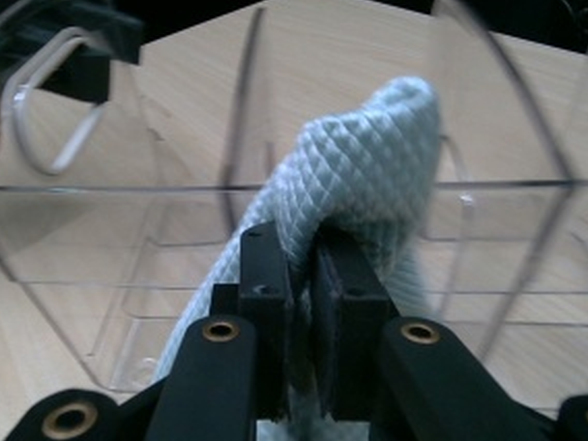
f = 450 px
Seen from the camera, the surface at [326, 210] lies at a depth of 9.3 centimeters.
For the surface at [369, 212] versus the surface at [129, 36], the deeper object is the surface at [129, 36].
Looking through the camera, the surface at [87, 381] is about 20.7 centimeters away.
